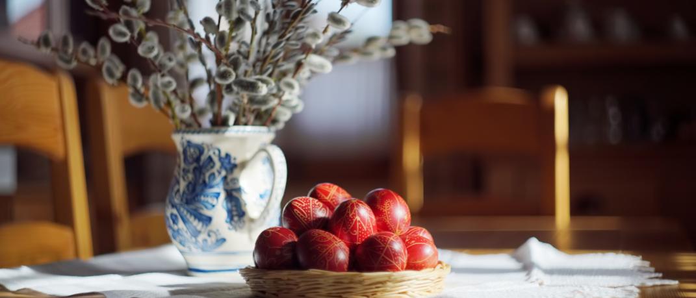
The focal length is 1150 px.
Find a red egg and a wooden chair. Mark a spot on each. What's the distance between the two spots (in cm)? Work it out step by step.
Red egg: pixel (322, 251), depth: about 121.0 cm
Wooden chair: pixel (109, 165), depth: about 203.3 cm
Offset across the image: about 40.1 cm
Depth offset = 203.3 - 121.0 = 82.3 cm
Distance = sqrt(offset across the image^2 + depth offset^2) = sqrt(40.1^2 + 82.3^2) = 91.5 cm
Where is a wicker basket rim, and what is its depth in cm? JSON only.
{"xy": [351, 273], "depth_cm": 118.8}
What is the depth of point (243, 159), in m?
1.423
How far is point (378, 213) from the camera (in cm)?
131.7
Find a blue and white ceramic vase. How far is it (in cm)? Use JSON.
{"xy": [223, 196], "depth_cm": 140.4}
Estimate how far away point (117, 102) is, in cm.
207.9
